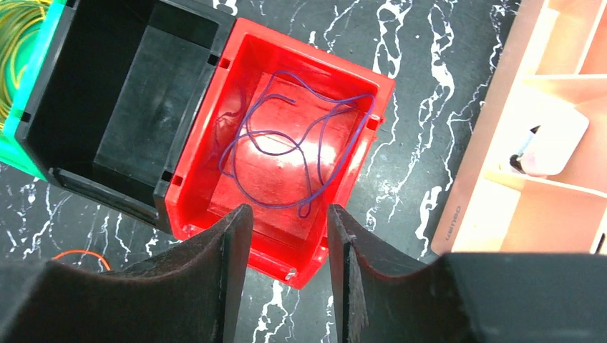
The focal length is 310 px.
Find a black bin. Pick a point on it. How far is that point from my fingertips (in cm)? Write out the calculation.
Where the fingertips would meet: at (287, 211), depth ≈ 14.9 cm
Black bin: at (129, 66), depth ≈ 29.5 cm
Forward = object depth − fingertip depth = 29.5 − 14.9 = 14.6 cm
Right of the fingertips ≈ -15.9 cm
Down from the fingertips ≈ -12.2 cm
Distance = √(forward² + right² + down²) = √(14.6² + (-15.9)² + (-12.2)²) = 24.8 cm
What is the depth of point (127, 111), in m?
0.298
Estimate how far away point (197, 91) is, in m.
0.219
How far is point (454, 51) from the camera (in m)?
0.289
